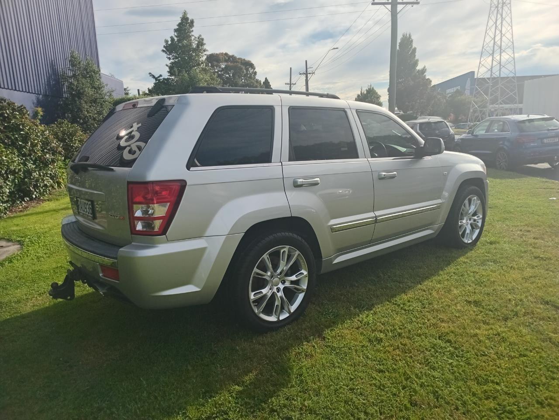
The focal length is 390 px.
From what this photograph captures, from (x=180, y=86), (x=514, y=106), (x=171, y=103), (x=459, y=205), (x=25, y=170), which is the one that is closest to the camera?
(x=171, y=103)

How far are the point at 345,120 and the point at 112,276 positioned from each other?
2.40 metres

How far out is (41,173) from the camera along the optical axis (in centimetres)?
855

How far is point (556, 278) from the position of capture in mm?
3822

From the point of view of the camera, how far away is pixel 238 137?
288 centimetres

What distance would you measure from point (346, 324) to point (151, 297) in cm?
156

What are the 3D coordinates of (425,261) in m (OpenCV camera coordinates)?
(1.67, 0.59, 4.44)

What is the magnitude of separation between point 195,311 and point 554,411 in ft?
8.68

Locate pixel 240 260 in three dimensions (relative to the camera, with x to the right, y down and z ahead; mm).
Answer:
(-282, 361, 2809)

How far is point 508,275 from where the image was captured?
392cm

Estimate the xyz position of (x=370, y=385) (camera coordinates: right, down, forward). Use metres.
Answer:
(0.58, 1.10, 2.46)

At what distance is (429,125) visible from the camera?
13898 mm

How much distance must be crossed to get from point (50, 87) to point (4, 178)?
400 inches

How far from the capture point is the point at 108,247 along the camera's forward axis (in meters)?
2.72

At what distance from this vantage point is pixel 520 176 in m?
10.2

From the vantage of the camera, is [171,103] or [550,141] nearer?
[171,103]

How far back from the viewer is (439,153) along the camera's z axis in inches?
165

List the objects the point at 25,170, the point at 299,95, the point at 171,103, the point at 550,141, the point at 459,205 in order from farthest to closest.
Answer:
1. the point at 550,141
2. the point at 25,170
3. the point at 459,205
4. the point at 299,95
5. the point at 171,103

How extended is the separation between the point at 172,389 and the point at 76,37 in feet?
64.7

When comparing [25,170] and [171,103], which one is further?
[25,170]

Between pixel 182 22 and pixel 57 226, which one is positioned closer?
pixel 57 226

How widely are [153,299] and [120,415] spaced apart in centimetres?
68

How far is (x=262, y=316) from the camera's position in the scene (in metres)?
3.02
